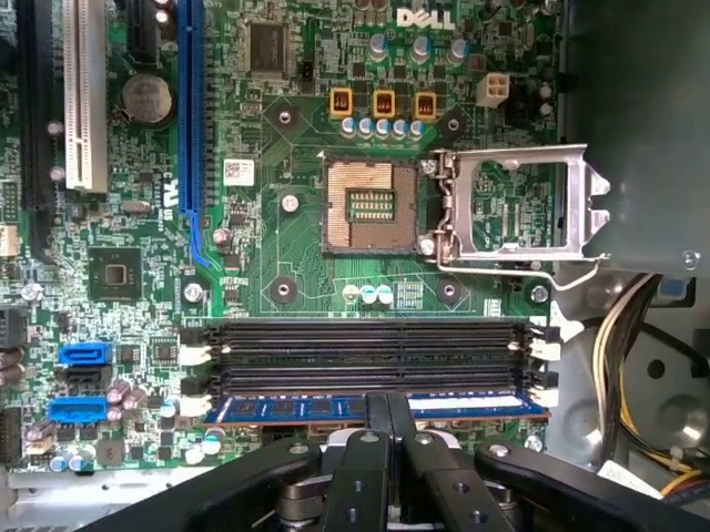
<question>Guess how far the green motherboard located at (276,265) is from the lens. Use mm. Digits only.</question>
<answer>194</answer>
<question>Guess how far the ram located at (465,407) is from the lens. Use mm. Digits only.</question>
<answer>176</answer>
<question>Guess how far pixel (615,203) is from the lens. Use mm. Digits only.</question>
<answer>175</answer>
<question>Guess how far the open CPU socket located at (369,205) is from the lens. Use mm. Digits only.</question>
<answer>195</answer>
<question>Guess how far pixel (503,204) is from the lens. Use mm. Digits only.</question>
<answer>201</answer>
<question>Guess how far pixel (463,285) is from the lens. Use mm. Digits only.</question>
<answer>202</answer>
